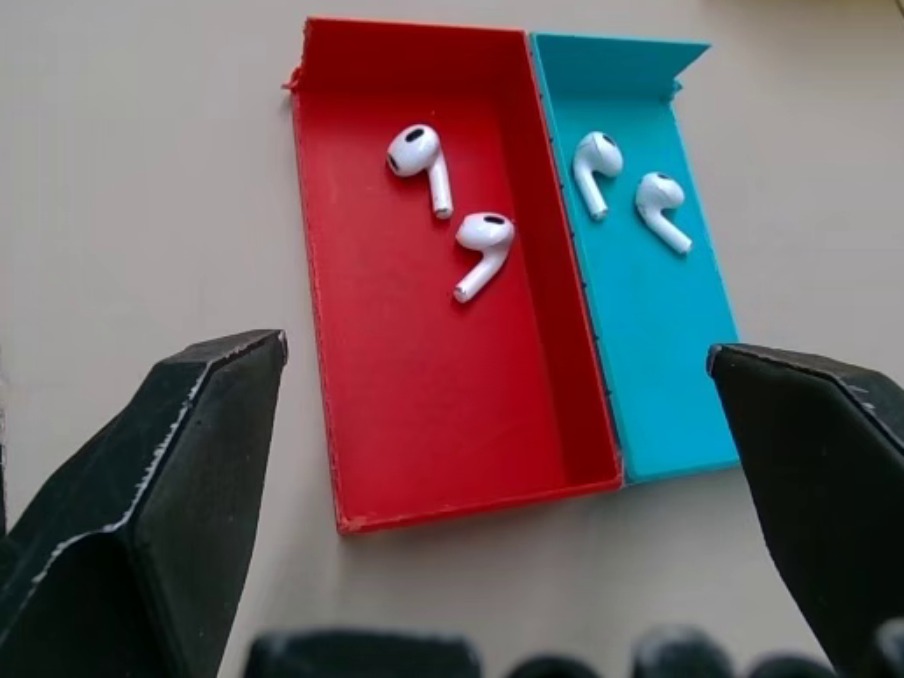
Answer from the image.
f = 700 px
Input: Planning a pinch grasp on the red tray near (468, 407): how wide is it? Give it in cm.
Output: 7.9 centimetres.
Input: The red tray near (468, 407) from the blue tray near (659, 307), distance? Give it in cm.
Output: 8.0 centimetres.
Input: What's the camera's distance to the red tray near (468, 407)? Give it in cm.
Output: 20.9 centimetres.
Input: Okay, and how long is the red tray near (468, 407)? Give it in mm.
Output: 148 millimetres.
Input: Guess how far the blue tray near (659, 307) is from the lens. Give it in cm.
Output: 24.1 centimetres.
